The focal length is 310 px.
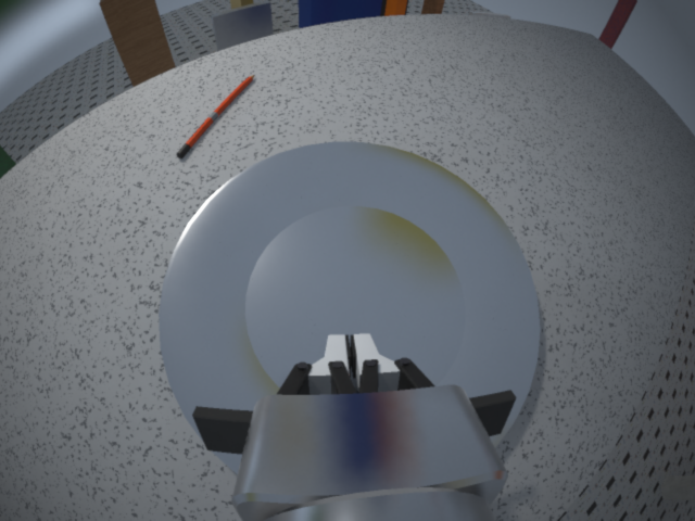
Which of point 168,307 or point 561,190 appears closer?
point 168,307

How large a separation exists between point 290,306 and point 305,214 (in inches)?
2.54

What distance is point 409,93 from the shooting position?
28.3 centimetres

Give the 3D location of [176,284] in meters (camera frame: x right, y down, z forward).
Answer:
(-0.101, 0.015, 0.162)

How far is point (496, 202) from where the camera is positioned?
23.0cm

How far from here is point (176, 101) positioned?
0.258 metres

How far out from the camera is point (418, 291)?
0.187 meters

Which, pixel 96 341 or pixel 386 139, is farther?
pixel 386 139

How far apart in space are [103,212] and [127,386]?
14.7 cm

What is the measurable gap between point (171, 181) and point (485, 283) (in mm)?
247

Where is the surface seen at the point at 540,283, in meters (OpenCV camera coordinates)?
(0.148, 0.018, 0.202)

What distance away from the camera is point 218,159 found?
8.85 inches

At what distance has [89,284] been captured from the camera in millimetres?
169

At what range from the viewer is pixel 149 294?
6.80 inches

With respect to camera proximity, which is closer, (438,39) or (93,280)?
(93,280)

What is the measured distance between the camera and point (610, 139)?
31.9 cm

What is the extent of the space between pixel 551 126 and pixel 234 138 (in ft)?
1.188
